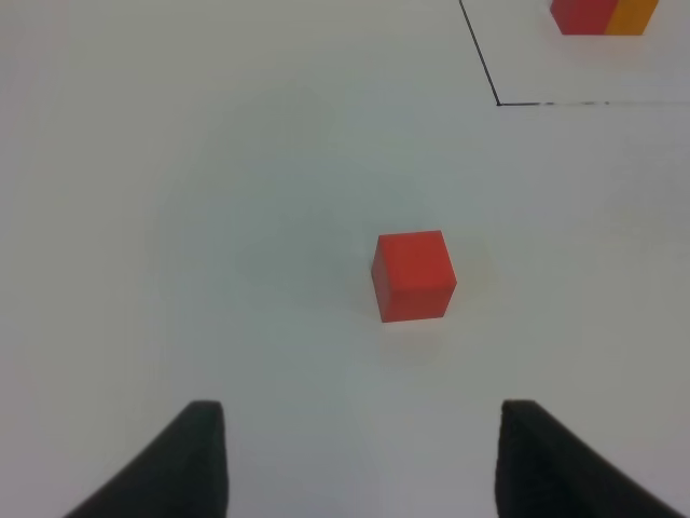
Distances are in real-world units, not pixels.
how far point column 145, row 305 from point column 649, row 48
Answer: I'd say 49.7 cm.
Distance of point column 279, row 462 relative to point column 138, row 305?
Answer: 13.5 cm or so.
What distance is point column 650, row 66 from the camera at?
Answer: 58.7 cm from the camera.
